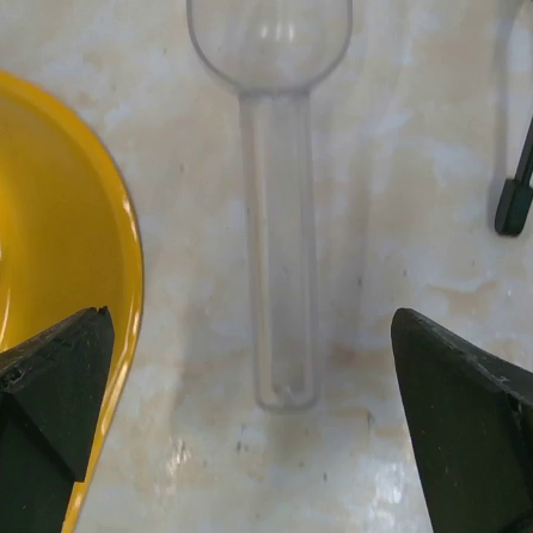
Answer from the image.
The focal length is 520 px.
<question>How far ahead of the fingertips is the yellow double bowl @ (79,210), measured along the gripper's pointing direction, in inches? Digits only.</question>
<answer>2.4</answer>
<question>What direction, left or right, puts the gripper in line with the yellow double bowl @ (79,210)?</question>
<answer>left</answer>
